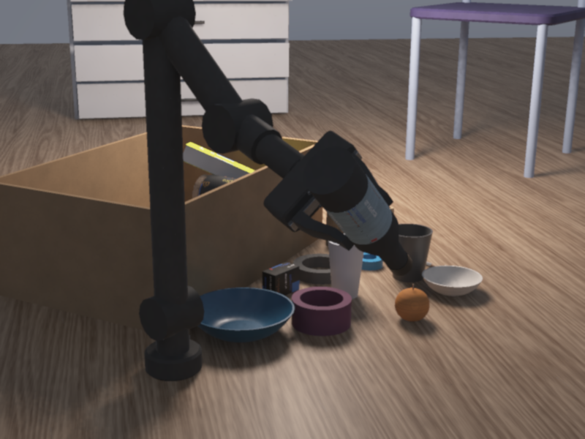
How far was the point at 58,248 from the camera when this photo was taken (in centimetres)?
150.8

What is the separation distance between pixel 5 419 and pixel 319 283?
0.68 metres

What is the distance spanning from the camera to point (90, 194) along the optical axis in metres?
1.81

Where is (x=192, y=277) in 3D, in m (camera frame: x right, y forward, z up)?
(-0.172, 1.475, -0.100)

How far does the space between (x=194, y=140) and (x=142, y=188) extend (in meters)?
0.17

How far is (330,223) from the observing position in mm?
1865

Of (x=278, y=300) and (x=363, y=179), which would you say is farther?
(x=278, y=300)

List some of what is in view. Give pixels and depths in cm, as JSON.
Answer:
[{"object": "bottle", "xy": [356, 206], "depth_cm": 92.9}]

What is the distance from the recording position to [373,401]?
4.084ft

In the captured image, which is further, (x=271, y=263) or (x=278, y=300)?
(x=271, y=263)

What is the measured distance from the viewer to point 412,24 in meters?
2.56

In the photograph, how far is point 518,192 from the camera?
2.32 m

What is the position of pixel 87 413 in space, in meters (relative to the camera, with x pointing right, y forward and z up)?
(-0.289, 1.206, -0.272)

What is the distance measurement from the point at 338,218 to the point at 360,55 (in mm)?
4444

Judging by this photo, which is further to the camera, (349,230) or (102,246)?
(102,246)

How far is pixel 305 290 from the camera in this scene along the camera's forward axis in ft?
4.98

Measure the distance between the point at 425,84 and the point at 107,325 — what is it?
9.766 ft

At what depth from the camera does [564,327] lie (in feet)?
4.90
